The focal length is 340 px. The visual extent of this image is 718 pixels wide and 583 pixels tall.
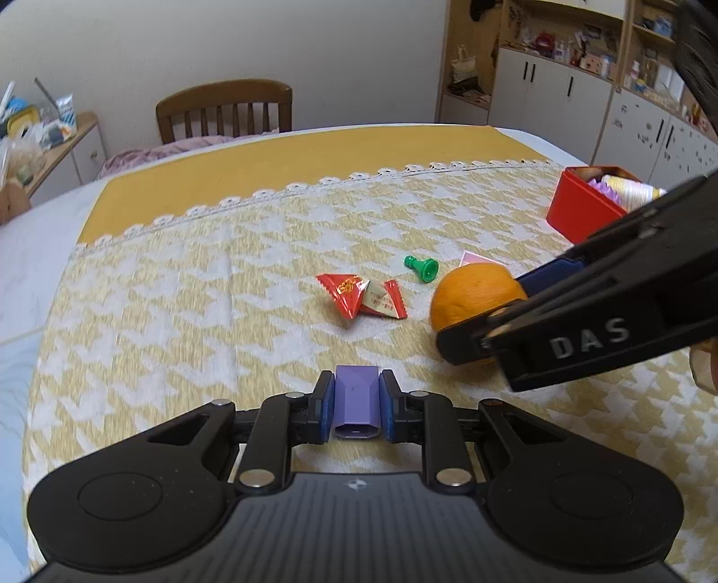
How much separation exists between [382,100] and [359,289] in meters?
1.203

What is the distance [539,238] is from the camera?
0.287m

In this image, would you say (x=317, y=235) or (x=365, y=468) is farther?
(x=317, y=235)

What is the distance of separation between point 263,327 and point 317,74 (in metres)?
1.095

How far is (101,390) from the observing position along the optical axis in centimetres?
15.6

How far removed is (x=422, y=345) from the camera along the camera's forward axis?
0.641 ft

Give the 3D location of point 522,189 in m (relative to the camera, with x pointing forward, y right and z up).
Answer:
(0.362, 0.204, 0.134)

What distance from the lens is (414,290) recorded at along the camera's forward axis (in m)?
0.227

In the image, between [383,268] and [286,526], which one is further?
[383,268]

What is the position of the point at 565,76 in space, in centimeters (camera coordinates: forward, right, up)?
(151.1, 136.3, 145.3)

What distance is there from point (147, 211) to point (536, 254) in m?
0.387

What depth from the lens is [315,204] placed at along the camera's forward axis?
30.4cm

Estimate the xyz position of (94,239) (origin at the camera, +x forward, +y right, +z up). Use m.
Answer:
(0.264, -0.269, 0.061)

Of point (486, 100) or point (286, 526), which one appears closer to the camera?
point (286, 526)

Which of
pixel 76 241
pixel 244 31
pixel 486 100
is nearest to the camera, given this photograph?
pixel 76 241

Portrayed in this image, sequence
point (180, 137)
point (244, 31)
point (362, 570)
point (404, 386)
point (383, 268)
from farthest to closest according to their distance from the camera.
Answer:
point (180, 137) → point (244, 31) → point (383, 268) → point (404, 386) → point (362, 570)

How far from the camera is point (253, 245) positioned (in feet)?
0.844

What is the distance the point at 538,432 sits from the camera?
75 millimetres

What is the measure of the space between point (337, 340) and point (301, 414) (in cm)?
9.2

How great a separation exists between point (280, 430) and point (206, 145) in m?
0.918

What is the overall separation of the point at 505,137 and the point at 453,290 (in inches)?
20.16

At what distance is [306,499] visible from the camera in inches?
2.11

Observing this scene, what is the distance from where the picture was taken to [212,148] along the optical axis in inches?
16.42
